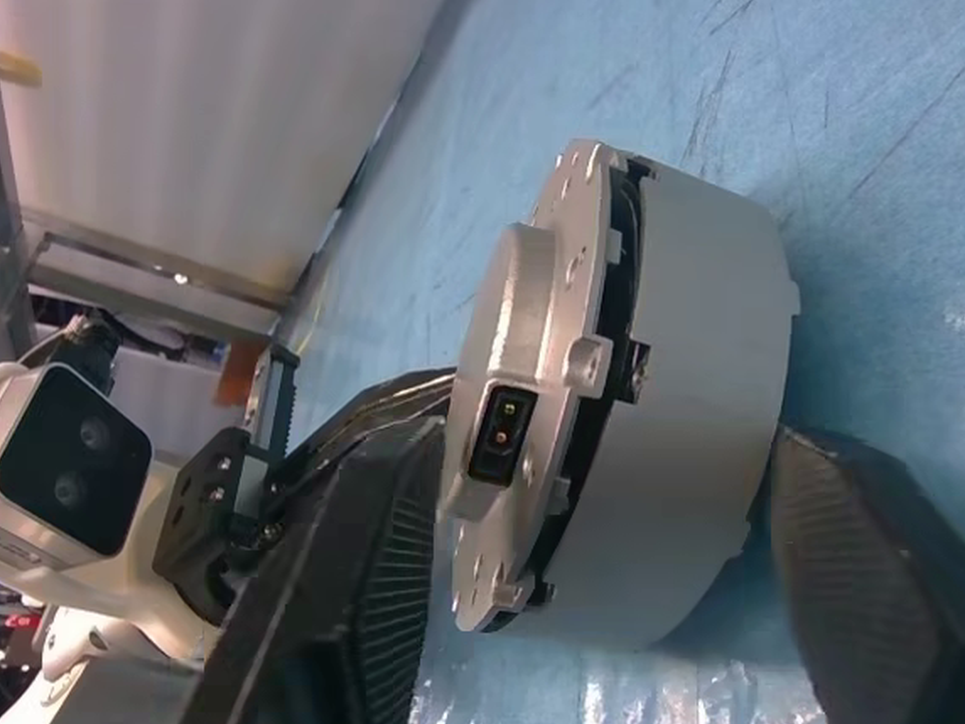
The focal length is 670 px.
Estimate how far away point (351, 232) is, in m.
0.728
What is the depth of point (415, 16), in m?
0.642
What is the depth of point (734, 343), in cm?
10.1
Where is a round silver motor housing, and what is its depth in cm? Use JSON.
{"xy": [623, 368], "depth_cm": 9.6}
